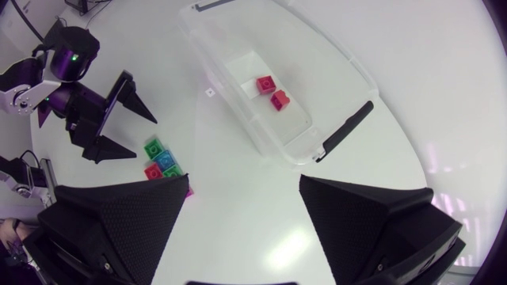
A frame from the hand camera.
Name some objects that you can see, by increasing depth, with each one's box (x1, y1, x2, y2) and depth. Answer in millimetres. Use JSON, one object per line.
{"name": "red toy brick", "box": [144, 163, 163, 180], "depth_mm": 302}
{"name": "green toy brick", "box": [163, 165, 183, 177], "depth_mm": 311}
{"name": "blue toy brick", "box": [154, 150, 175, 173], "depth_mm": 312}
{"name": "green toy brick", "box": [144, 139, 164, 160], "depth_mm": 317}
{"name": "red toy brick", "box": [271, 90, 290, 111], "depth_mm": 342}
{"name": "clear plastic container", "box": [180, 0, 379, 165], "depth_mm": 365}
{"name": "red toy brick", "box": [257, 76, 276, 94], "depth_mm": 367}

